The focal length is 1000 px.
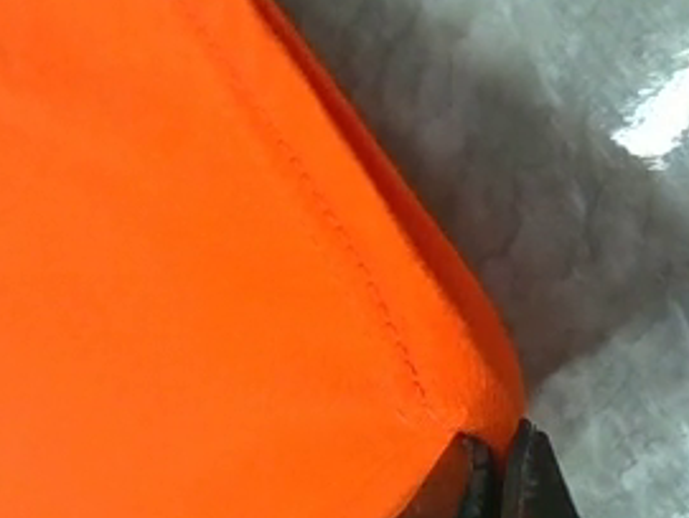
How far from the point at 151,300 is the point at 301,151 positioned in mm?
66

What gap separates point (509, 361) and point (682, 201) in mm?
45

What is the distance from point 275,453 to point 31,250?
0.08 meters

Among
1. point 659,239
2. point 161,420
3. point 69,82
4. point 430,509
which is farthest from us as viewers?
point 161,420

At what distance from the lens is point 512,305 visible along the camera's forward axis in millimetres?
176

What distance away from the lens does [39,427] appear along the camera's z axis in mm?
292

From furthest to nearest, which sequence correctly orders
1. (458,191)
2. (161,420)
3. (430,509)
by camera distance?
(161,420), (458,191), (430,509)

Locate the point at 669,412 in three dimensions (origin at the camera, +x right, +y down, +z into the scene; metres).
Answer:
(0.054, 0.026, 0.161)

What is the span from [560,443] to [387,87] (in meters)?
0.07

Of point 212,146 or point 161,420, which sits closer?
point 212,146

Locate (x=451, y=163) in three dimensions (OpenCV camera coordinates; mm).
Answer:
(19, -16, 174)

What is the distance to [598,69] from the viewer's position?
0.490ft

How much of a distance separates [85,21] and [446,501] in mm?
140

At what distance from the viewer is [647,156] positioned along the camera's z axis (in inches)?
5.86

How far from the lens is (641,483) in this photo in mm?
170

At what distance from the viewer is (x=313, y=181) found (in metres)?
0.18

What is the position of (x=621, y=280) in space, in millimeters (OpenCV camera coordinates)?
(45, 3, 159)

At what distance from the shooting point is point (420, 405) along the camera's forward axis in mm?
184

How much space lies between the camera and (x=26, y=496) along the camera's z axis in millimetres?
314

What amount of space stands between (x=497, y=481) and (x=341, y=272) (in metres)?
0.07

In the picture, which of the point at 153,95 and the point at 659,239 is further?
the point at 153,95

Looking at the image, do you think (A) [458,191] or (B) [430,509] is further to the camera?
(A) [458,191]

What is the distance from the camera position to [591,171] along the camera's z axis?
0.512ft
